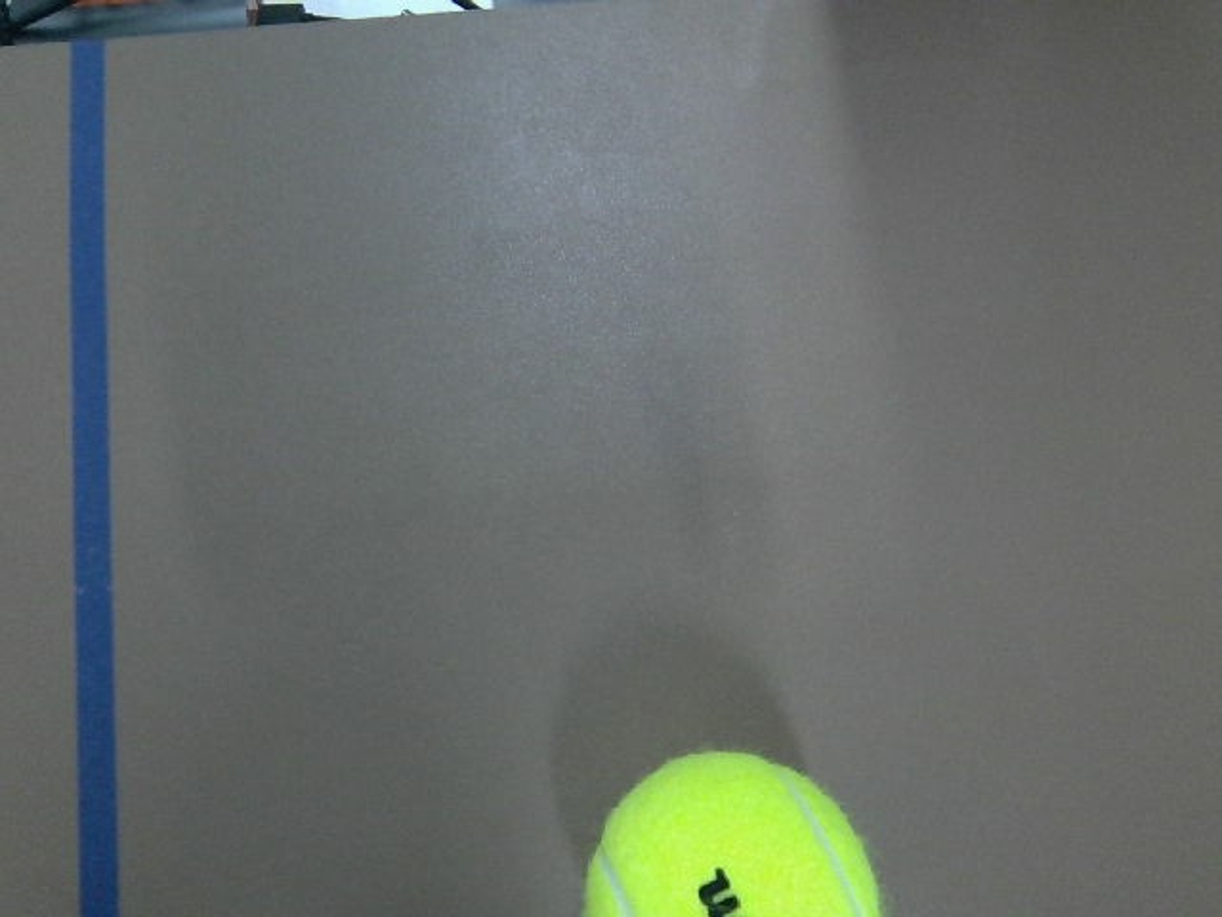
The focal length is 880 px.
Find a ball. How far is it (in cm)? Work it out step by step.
Location: (736, 845)
Opposite edges: (602, 833), (856, 833)
Size in the image = 856 - 602 = 254 px
Physical size ≈ 5.9 cm
Distance = focal length × physical size / size in the image = 880 × 5.9 / 254 = 20.4 cm
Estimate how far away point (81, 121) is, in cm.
26.5
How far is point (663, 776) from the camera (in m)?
0.212
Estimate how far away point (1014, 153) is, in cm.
28.5
